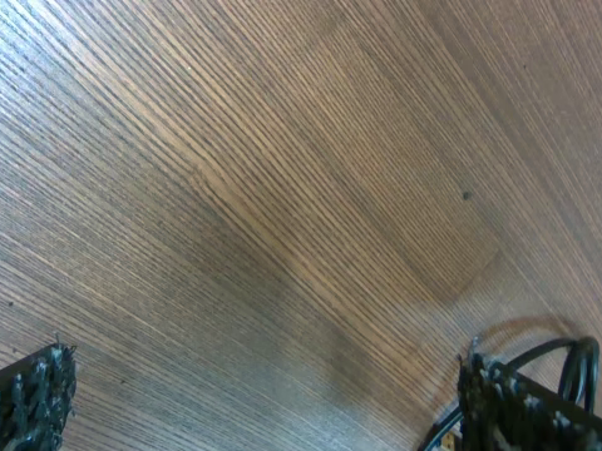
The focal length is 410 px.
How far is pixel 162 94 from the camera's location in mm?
156

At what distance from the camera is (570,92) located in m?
0.254

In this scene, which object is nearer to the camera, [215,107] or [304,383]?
[215,107]

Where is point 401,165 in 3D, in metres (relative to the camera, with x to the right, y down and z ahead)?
(0.051, -0.030, 0.212)

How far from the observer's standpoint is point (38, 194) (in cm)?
14.4

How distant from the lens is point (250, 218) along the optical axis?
0.182 meters

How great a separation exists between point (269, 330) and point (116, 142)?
11.0cm

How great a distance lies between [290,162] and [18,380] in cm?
13.5

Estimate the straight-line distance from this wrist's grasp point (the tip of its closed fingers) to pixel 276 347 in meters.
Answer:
0.109

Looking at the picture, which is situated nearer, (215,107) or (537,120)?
(215,107)

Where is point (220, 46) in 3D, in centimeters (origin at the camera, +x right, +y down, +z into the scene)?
(-3.3, -7.2, 16.2)

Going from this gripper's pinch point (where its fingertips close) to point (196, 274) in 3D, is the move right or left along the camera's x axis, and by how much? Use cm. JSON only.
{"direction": "left", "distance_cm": 3.8}

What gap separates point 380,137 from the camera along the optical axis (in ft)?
0.666

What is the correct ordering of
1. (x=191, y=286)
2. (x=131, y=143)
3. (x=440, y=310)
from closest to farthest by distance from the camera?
(x=131, y=143), (x=191, y=286), (x=440, y=310)

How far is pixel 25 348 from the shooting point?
151mm

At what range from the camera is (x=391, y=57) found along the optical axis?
19.7cm

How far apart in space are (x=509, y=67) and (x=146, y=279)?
0.220m

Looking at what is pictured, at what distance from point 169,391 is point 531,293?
23.3 centimetres

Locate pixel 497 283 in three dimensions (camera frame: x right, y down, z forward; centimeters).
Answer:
(12.1, 3.6, 26.0)

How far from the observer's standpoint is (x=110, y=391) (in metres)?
0.169

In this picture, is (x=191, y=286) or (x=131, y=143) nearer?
(x=131, y=143)

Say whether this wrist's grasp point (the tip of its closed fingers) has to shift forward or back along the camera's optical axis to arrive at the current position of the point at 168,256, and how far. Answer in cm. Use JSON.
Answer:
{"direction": "forward", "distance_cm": 7.4}

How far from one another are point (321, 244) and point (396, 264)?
0.160ft

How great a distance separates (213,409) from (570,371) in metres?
0.267

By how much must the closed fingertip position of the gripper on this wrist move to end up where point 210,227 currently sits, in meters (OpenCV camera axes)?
(-0.032, -0.033, 0.079)

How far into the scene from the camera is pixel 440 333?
0.248 m

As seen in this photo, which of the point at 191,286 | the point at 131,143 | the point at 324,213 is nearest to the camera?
the point at 131,143
